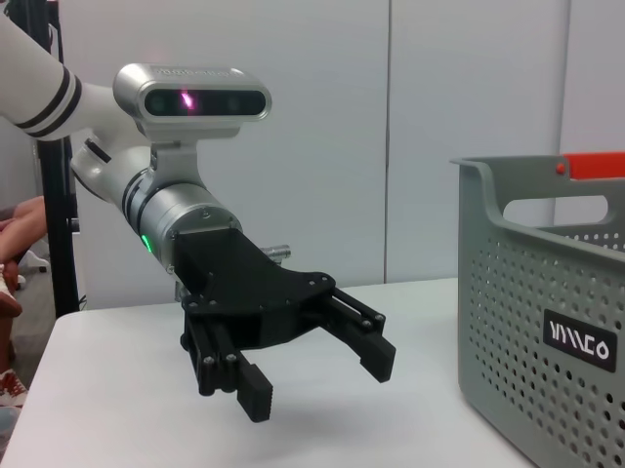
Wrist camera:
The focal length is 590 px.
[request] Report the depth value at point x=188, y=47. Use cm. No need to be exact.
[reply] 71cm
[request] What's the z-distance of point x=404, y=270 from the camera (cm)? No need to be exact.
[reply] 83cm
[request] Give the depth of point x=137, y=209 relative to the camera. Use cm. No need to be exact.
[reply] 45cm
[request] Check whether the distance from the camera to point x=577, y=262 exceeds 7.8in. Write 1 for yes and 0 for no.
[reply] 1
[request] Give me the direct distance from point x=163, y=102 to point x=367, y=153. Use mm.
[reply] 432mm
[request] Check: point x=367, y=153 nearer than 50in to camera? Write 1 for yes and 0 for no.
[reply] 1
